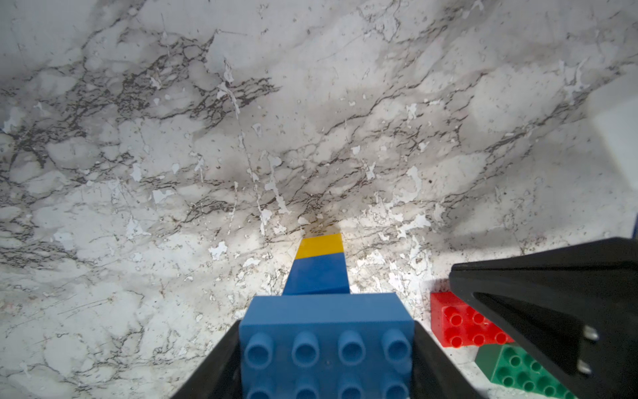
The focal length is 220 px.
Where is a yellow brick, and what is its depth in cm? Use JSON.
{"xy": [326, 244], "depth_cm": 15.6}
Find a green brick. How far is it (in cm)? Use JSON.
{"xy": [510, 369], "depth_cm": 16.2}
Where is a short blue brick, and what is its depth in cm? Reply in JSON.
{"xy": [326, 346], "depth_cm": 7.8}
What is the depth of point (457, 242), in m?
0.177
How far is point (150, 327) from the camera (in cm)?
19.3
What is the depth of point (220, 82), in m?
0.163
